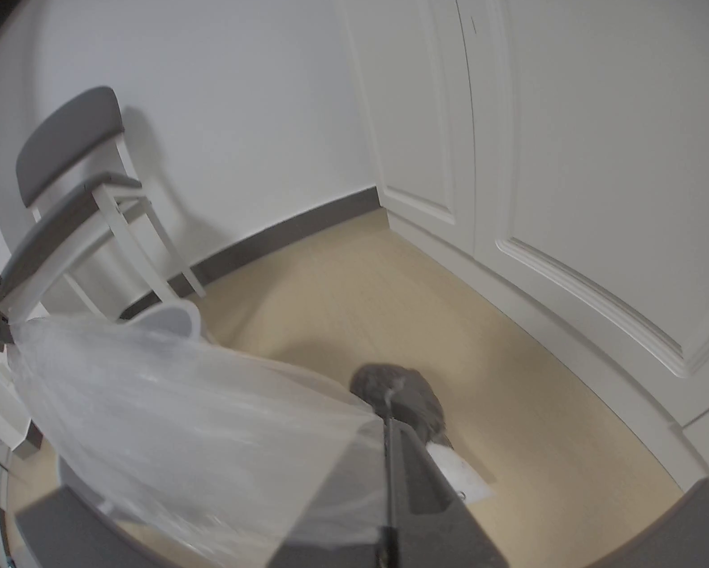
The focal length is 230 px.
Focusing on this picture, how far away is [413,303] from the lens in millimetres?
457

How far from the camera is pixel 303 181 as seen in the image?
780mm

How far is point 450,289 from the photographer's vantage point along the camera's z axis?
0.46 metres

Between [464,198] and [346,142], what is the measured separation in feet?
1.94

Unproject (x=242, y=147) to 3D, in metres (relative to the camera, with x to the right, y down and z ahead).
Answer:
(-0.365, -0.434, 0.655)

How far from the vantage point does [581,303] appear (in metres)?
0.19

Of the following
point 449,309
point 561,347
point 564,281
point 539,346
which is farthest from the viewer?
point 449,309

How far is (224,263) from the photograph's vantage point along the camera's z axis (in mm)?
806

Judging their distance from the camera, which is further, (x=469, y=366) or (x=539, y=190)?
(x=469, y=366)

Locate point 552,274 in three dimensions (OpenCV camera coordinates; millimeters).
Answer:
(245, -16, 227)

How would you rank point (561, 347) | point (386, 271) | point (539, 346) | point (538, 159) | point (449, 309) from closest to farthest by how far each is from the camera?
point (538, 159) → point (561, 347) → point (539, 346) → point (449, 309) → point (386, 271)

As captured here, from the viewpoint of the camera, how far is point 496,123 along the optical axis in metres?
0.22

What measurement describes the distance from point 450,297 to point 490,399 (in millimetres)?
223

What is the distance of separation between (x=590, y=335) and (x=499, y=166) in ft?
0.79

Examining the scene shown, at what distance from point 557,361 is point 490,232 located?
0.23 metres

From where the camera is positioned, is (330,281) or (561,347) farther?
(330,281)

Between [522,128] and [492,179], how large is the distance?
84mm

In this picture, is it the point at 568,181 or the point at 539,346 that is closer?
the point at 568,181

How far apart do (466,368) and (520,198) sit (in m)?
0.25

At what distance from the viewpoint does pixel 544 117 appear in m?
0.16

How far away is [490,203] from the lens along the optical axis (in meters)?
0.29

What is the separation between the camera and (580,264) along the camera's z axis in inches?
7.24

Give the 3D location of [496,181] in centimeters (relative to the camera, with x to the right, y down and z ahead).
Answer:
(18.5, -14.0, 26.1)
